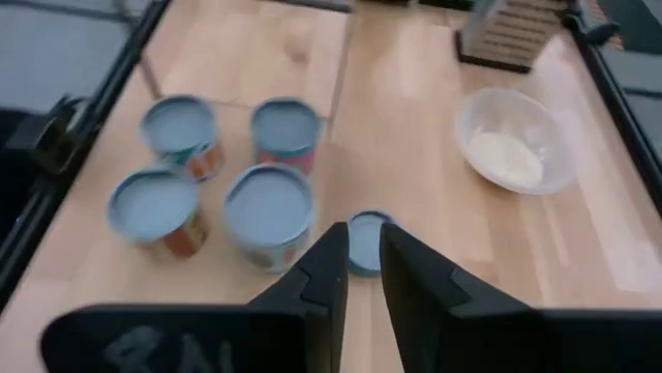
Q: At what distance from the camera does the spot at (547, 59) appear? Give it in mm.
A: 582
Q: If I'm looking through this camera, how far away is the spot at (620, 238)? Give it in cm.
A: 40.7
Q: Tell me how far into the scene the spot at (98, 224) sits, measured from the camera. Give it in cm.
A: 34.2
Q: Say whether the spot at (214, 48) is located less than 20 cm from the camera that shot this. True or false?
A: false
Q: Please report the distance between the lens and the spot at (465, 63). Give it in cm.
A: 54.8
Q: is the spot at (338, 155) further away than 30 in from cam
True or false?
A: false
